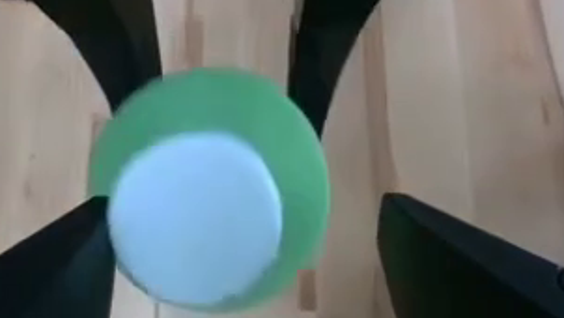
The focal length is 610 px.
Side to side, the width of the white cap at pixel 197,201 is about 3 centimeters.
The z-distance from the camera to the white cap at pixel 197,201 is 10 centimeters.
